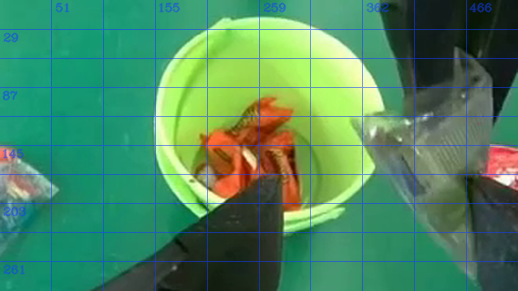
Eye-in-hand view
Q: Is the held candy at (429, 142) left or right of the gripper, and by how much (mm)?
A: right by 9 mm
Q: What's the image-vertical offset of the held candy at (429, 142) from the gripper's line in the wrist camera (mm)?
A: up by 15 mm
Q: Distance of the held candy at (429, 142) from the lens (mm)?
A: about 100 mm
